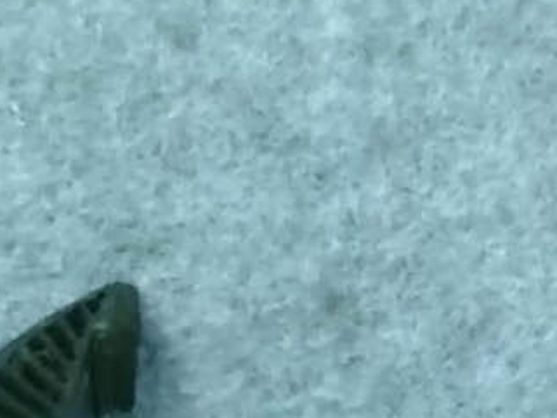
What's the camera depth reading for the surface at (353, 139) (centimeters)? 12.0
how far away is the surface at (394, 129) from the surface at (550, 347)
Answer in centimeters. 4.6
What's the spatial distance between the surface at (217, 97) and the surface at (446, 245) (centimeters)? 4.4
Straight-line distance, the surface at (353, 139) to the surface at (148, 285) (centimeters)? 3.8
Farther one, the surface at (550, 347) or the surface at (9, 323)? surface at (550, 347)
